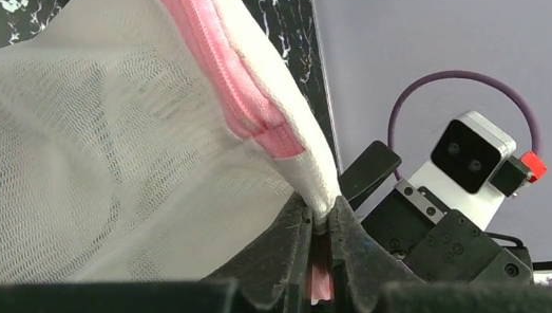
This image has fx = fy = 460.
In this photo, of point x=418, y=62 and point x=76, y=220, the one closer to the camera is point x=76, y=220.
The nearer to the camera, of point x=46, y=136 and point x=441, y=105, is point x=46, y=136.
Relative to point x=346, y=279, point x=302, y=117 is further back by 4.0 centimetres.
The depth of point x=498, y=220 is 73.1 centimetres.
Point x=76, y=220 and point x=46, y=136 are 3.0 centimetres apart.
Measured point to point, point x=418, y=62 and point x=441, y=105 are 8.7 centimetres apart.
